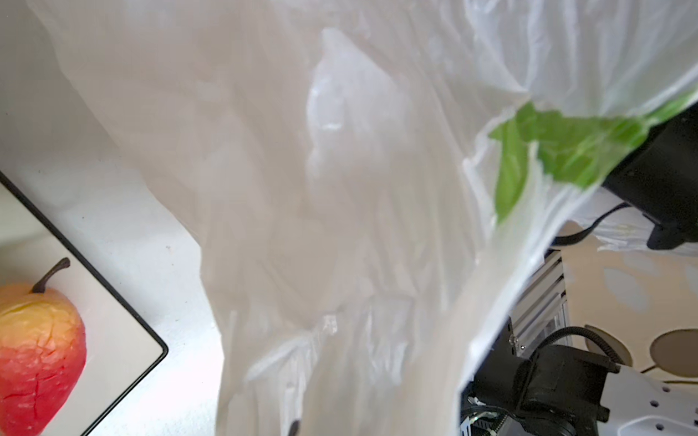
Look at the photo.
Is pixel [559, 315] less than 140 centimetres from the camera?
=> Yes
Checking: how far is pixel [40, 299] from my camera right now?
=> 16.2 centimetres
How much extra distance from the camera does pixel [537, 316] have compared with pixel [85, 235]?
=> 41.0 centimetres
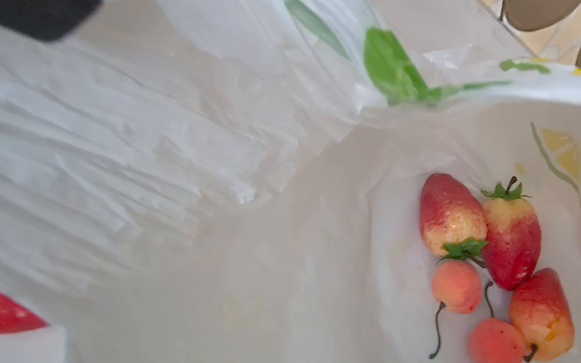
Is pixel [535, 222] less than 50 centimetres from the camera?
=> Yes
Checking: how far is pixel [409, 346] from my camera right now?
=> 28.6 centimetres
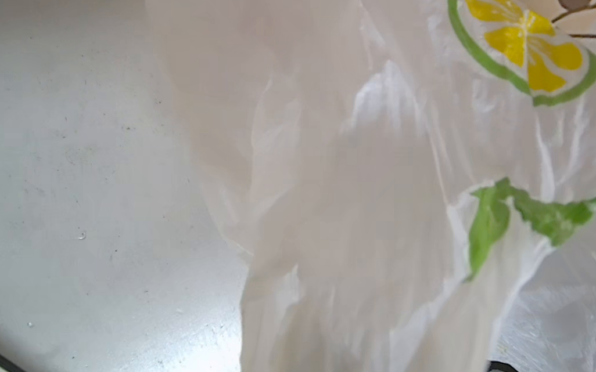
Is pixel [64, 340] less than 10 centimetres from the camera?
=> No
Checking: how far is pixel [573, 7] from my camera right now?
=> 52.4 centimetres
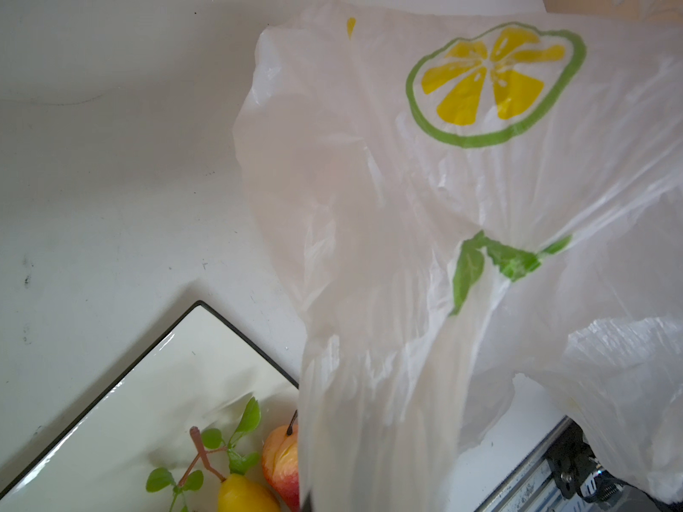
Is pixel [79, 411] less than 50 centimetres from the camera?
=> Yes
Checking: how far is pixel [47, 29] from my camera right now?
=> 26.5 centimetres
